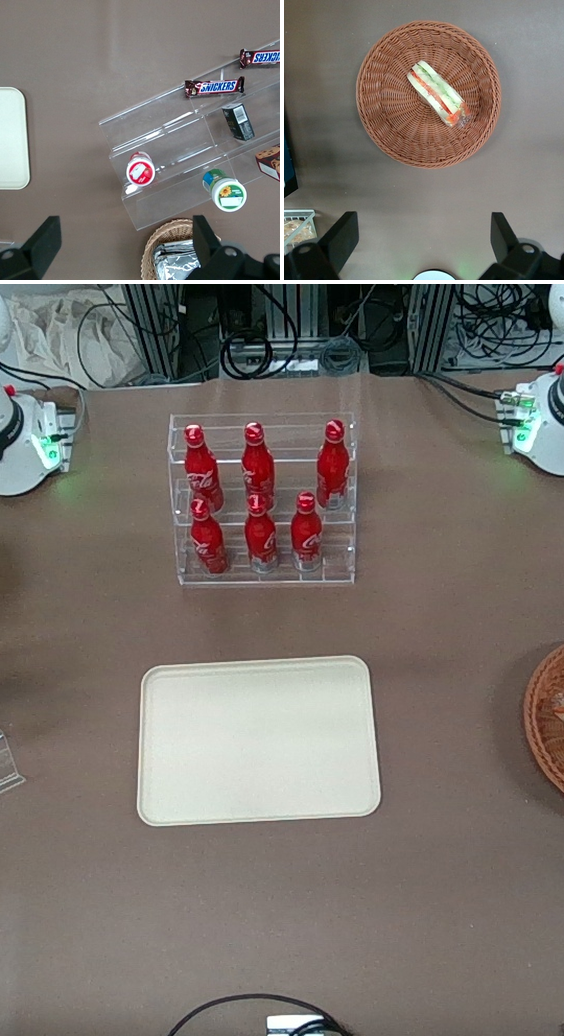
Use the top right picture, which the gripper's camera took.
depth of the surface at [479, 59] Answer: Roughly 42.7 centimeters.
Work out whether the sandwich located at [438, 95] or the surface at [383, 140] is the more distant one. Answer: The surface at [383, 140].
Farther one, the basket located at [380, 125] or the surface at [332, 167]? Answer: The surface at [332, 167].
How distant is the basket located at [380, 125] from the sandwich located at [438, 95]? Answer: Roughly 17.1 centimeters.
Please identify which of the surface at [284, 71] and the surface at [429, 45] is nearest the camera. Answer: The surface at [429, 45].
